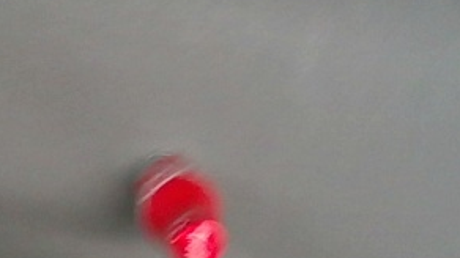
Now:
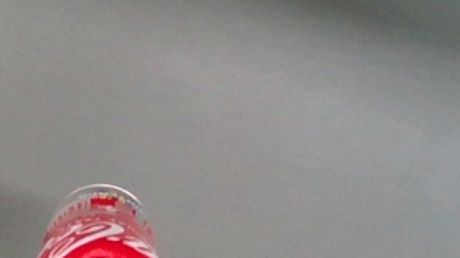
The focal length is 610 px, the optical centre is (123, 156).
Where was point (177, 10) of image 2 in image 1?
out of view
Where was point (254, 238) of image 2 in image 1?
[56, 168]
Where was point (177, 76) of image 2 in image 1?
out of view
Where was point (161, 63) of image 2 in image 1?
out of view
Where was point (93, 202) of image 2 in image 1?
moved
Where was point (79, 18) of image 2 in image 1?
out of view
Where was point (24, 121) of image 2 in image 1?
out of view
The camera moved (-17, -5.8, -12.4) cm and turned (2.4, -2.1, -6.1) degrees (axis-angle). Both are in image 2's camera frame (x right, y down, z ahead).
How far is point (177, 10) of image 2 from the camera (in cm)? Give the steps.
In image 1: out of view, so can't triangulate
Depth by eye ≈ 59.2 cm
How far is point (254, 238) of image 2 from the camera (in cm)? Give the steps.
In image 1: (56, 168)
Lens distortion: small
With the camera's turn undone = (56, 168) rotated by (-2.4, 2.1, 6.1) degrees = (76, 187)
Shift in x = 76 - 254 = -178 px
Pixels from centre = 76 - 123 = -47 px
Depth = (focal length · move right - pixels from centre · move ahead) / shift = (610 · (-17) - (-47) · (-12.4)) / (-178) = (-10370 - 582.8) / (-178) = -10952.8 / (-178) = 61.5 cm
